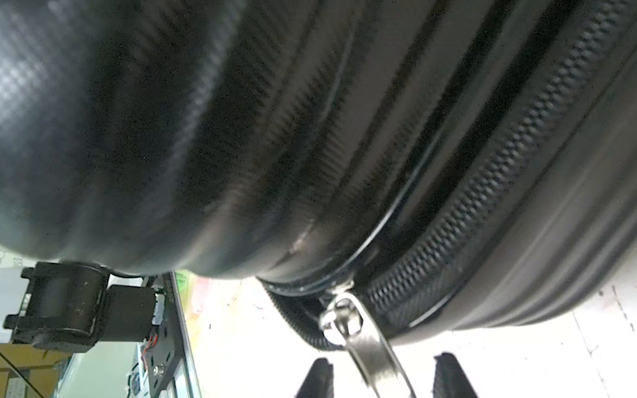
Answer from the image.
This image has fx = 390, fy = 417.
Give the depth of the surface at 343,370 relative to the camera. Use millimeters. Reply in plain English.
From the lens, the surface at 343,370 is about 272 mm away.
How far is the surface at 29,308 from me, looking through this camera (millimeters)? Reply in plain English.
From the viewpoint of this photo, the surface at 29,308 is 477 mm away.
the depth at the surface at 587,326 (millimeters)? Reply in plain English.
In camera coordinates, the surface at 587,326 has a depth of 155 mm.
